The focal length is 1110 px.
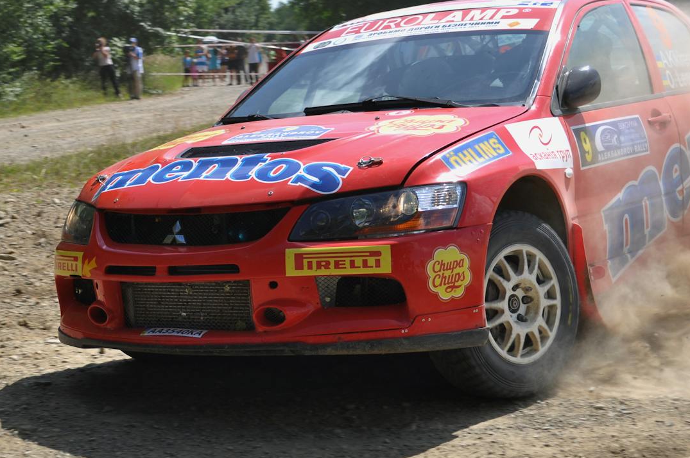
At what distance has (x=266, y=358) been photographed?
18.1 feet

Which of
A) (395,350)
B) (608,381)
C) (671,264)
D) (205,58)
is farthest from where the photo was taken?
(205,58)

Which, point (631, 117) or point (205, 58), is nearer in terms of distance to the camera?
point (631, 117)

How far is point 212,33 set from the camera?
41.4 meters

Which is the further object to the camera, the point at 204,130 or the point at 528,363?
the point at 204,130

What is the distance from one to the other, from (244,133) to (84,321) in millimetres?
1114

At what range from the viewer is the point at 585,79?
5.15m

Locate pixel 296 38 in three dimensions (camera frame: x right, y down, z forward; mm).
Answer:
(-1846, -7329, 42540)

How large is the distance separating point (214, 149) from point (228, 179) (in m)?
0.52

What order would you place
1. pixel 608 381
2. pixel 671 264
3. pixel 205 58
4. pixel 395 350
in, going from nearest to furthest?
pixel 395 350 → pixel 608 381 → pixel 671 264 → pixel 205 58

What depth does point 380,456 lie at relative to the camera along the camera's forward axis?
407cm

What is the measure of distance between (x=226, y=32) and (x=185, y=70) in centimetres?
365

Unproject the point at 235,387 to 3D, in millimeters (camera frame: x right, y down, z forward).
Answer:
(-494, 716, 5059)

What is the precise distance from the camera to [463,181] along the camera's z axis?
4375mm

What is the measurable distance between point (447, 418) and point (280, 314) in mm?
820

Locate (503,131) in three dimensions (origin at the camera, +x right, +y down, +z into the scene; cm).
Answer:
(68, -42, 475)

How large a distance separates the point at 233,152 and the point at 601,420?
1880 mm

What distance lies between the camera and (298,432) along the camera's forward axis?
439 cm

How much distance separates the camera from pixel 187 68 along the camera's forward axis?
38.7 metres

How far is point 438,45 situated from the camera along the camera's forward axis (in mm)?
5607

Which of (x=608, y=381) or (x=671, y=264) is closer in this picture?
(x=608, y=381)

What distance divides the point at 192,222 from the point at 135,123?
1684 centimetres

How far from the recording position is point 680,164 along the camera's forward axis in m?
6.13
